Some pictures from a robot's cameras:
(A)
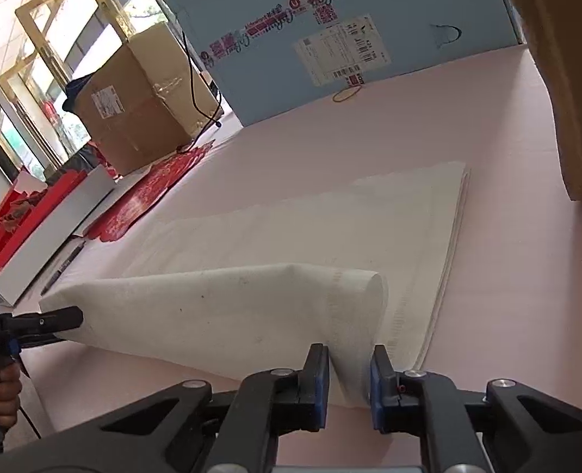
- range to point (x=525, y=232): 18.0 centimetres
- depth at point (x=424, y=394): 8.6 centimetres
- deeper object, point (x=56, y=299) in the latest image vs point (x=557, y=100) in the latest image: point (x=56, y=299) in the latest image
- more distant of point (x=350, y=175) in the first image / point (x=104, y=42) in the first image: point (x=104, y=42) in the first image
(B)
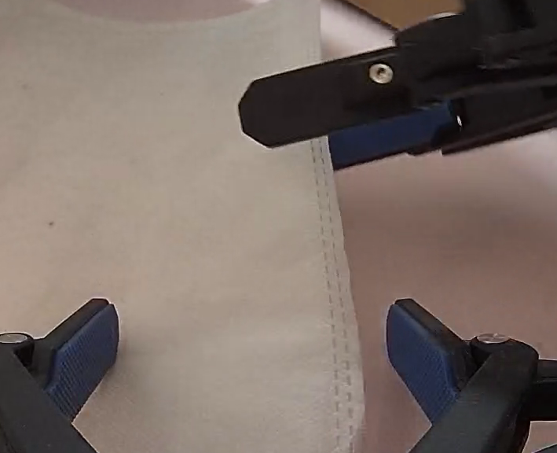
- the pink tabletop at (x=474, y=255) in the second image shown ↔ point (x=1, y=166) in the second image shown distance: 19.0 centimetres
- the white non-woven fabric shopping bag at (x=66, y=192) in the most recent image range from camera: 21.2 centimetres
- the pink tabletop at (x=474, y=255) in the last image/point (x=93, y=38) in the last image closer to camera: the pink tabletop at (x=474, y=255) in the last image
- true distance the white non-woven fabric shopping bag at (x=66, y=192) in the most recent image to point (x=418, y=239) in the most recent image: 13.5 centimetres
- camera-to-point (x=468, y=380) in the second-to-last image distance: 14.1 centimetres
